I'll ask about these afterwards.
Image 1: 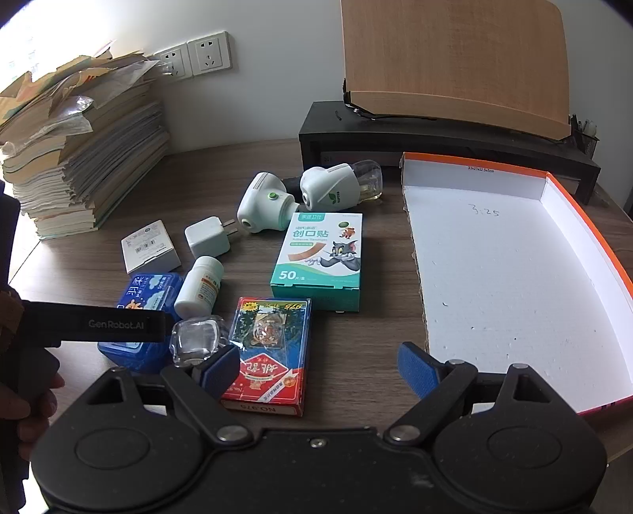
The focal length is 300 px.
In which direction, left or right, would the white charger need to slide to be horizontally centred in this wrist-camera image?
Right.

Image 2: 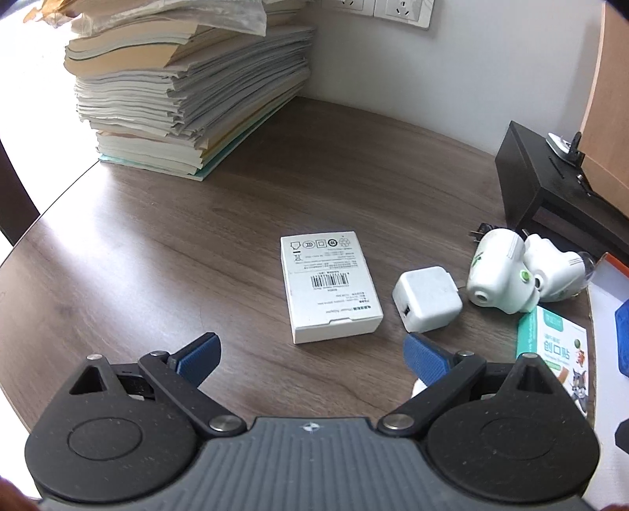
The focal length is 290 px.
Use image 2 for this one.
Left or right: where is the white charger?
Right.

